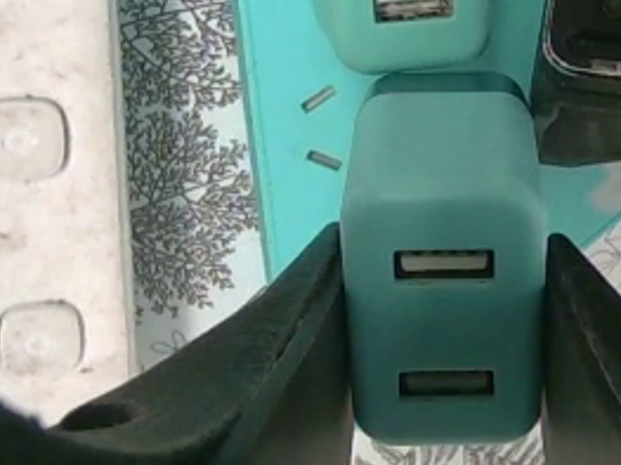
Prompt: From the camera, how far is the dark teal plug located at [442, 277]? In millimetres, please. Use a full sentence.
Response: Along the camera's viewing axis, the dark teal plug located at [442, 277] is 116 mm out.

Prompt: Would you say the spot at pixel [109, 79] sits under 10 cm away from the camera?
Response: Nope.

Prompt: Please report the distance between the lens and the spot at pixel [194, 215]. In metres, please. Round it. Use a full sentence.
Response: The camera is separated from the spot at pixel [194, 215] by 0.23 m.

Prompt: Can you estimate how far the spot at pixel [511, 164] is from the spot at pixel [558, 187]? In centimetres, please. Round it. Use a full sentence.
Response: Taking depth into account, the spot at pixel [558, 187] and the spot at pixel [511, 164] are 9 cm apart.

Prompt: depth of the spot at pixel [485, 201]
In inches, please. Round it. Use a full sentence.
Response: Along the camera's viewing axis, the spot at pixel [485, 201] is 4 in out.

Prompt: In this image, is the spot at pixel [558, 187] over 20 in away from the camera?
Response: Nope.

